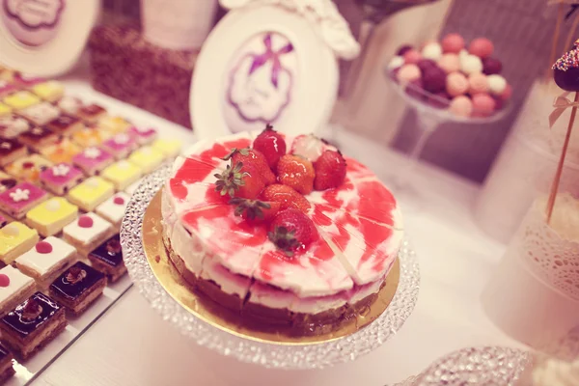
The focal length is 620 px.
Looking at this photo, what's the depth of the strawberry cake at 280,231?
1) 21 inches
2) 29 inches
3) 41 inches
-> 1)
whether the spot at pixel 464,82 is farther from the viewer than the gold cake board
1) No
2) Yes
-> 2)
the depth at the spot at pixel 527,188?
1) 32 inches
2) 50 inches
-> 1)
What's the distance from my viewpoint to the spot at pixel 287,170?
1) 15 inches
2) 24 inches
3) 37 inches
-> 2)
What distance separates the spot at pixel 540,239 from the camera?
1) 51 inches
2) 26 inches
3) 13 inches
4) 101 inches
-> 2)
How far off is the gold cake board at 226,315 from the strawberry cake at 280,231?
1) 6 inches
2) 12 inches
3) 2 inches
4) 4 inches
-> 4)
